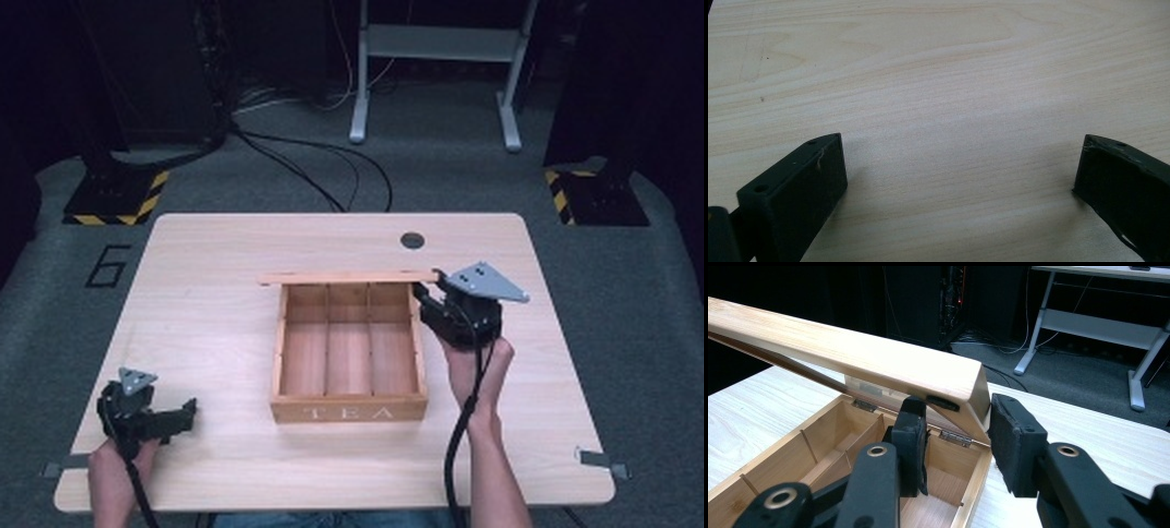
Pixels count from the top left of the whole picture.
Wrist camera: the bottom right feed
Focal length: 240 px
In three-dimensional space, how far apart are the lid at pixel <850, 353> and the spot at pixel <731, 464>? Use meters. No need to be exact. Around 0.37 m, point to point.
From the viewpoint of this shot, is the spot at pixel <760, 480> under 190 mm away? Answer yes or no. no
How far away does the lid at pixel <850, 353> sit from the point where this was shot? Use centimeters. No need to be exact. Close to 9 cm.
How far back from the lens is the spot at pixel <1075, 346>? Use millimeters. The depth is 2296 mm.
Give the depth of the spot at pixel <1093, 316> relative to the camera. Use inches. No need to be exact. About 70 in.
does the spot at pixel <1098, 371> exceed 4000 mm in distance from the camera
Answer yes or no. no
